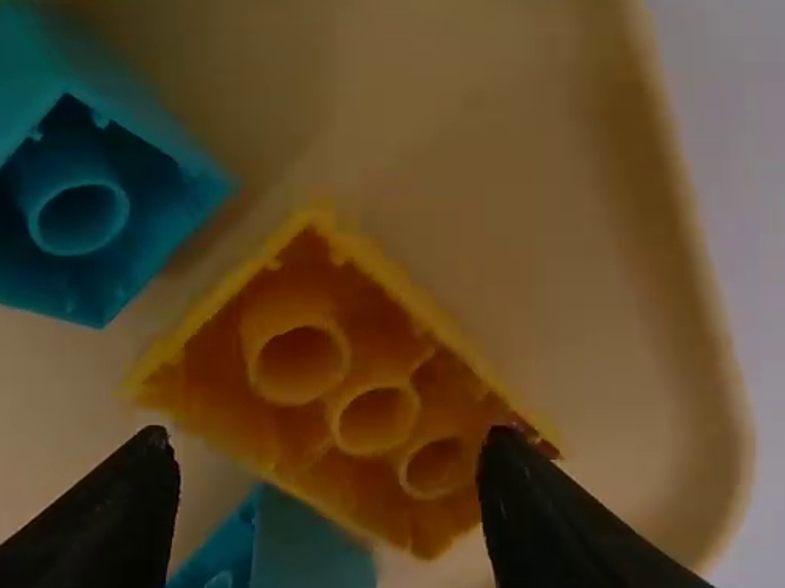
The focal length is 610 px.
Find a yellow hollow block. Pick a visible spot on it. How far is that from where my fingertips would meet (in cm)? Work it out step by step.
Where the fingertips would meet: pixel (326, 462), depth ≈ 9.5 cm
Yellow hollow block: pixel (315, 366), depth ≈ 9.1 cm
Ahead = object depth − fingertip depth = 9.1 − 9.5 = -0.4 cm
Right of the fingertips ≈ -0.2 cm
Down from the fingertips ≈ -1.6 cm
Total distance = √(ahead² + right² + down²) = √((-0.4)² + (-0.2)² + (-1.6)²) = 1.7 cm
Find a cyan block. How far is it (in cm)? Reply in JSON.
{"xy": [39, 183], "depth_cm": 7.8}
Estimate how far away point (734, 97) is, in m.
0.103
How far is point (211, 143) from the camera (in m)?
0.101
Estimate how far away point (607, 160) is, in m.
0.103
